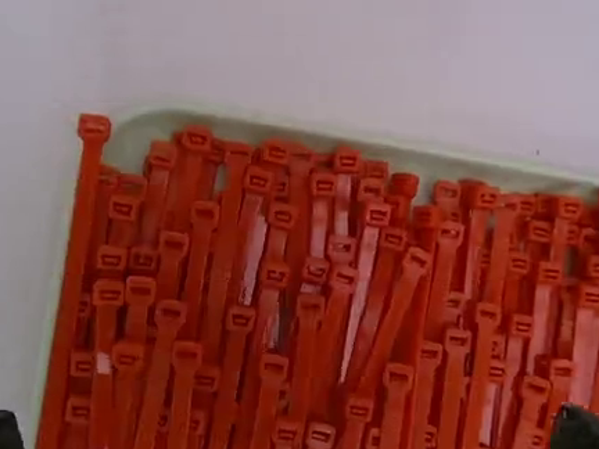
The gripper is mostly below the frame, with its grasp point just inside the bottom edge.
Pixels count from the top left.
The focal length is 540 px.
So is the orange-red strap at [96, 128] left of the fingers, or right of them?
left

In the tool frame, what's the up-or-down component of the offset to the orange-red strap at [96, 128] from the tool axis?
up by 2.9cm

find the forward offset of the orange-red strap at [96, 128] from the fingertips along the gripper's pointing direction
around 10.1cm

